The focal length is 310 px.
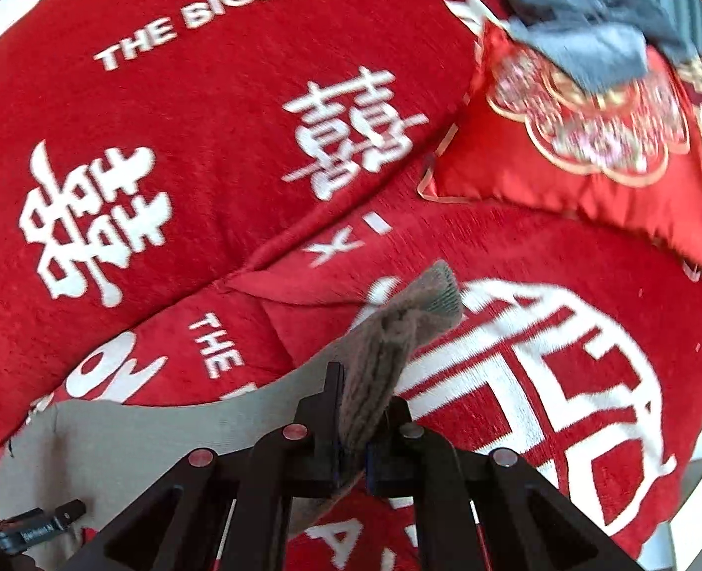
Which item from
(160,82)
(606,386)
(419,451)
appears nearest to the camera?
(419,451)

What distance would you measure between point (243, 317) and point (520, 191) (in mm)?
317

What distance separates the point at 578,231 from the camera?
22.5 cm

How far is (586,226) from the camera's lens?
0.23 meters

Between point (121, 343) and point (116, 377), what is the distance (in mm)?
53

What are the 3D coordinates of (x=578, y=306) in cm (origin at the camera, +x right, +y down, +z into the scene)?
(16.8, 1.4, 18.0)

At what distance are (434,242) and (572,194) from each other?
15.4 centimetres

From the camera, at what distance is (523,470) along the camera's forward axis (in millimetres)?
60

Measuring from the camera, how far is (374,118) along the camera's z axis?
0.32 meters

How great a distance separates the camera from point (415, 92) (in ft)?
1.05

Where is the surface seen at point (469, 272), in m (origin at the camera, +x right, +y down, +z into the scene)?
(0.096, -0.011, 0.236)

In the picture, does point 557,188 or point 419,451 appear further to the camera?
point 557,188

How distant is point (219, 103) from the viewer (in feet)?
0.83

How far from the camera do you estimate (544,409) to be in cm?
14.6

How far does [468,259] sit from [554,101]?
238 mm

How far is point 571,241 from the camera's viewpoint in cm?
22.1

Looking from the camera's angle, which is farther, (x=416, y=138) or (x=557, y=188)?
(x=416, y=138)
